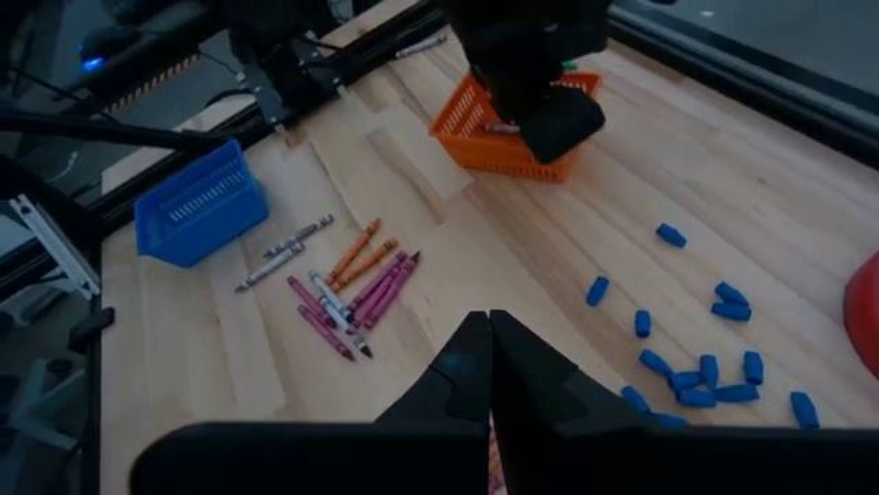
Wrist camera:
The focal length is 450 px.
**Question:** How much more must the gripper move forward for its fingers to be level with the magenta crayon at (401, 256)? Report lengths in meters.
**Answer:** 0.326 m

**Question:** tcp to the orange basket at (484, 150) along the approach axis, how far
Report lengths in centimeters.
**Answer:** 36.8 cm

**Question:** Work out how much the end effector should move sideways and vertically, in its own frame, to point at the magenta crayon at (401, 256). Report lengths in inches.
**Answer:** Left 2.1 in, down 4.3 in

